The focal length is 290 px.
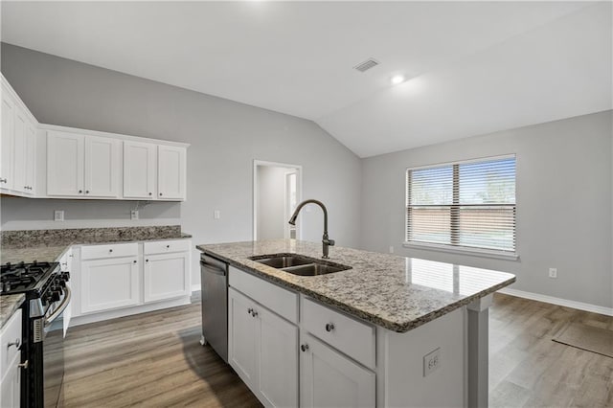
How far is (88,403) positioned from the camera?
180 cm

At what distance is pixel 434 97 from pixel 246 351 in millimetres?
4095

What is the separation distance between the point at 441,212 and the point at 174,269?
14.5ft

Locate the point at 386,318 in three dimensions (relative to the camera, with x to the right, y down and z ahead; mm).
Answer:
(258, 370, 925)

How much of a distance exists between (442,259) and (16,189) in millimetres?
5665

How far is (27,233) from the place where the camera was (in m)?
3.09

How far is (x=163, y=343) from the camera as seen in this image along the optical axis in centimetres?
260

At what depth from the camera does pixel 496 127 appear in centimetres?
430

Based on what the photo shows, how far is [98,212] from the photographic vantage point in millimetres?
3518

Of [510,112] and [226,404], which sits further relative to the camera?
[510,112]

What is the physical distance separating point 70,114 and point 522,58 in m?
5.25

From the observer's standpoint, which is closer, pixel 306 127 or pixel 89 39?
pixel 89 39

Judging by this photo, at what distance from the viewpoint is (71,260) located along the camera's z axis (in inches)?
113

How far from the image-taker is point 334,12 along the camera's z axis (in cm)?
259

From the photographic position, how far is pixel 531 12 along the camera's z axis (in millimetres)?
2602

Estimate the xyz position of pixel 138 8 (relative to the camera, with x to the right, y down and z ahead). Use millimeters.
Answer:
(-1488, -1733, 2533)

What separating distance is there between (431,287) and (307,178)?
452 centimetres

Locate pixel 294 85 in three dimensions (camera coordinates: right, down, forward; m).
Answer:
(-0.17, -1.71, 4.14)

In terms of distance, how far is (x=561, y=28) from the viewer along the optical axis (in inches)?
108

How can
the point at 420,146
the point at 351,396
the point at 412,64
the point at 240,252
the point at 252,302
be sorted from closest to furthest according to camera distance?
the point at 351,396 → the point at 252,302 → the point at 240,252 → the point at 412,64 → the point at 420,146

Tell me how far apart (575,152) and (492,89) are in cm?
132

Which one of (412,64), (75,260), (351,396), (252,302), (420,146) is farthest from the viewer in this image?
(420,146)

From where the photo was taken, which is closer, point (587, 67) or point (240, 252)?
point (240, 252)
